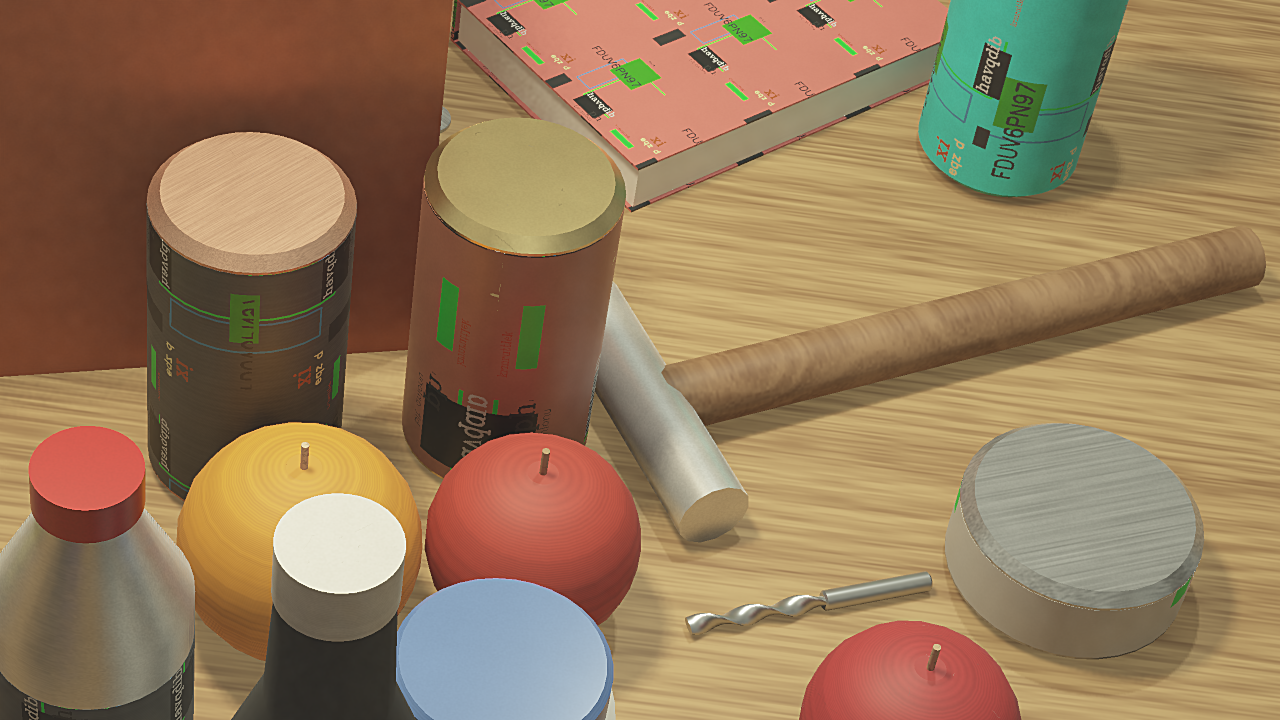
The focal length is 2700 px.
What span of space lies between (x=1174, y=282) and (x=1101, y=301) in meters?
0.034

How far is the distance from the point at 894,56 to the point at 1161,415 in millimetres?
197

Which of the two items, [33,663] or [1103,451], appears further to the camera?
[1103,451]

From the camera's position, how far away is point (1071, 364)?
102.3 centimetres

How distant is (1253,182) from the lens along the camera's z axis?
1.114m

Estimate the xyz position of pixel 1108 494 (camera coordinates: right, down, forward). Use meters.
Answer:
(0.161, 0.046, 0.928)

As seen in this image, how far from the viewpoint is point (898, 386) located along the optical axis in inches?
39.48

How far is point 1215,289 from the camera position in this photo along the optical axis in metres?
1.044

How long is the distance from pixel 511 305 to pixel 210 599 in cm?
13.4

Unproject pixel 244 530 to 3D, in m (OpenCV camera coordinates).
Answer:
(-0.122, 0.052, 0.830)

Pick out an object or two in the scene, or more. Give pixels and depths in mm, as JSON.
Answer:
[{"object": "can", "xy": [244, 296], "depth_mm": 840}]

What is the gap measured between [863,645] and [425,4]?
24.9 cm

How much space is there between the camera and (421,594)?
904 millimetres

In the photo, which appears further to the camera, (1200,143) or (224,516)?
(1200,143)

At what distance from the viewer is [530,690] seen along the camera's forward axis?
0.732 meters

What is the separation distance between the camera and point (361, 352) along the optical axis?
3.215ft

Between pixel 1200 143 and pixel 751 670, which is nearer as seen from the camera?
pixel 751 670

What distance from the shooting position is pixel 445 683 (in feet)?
2.394
